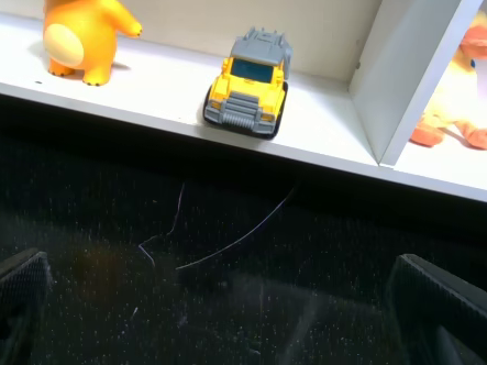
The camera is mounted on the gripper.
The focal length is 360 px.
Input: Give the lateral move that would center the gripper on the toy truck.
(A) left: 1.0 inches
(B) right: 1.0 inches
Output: (B)
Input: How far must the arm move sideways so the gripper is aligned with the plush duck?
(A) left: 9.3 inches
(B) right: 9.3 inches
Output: (B)
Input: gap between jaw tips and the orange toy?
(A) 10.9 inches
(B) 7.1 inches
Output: (A)
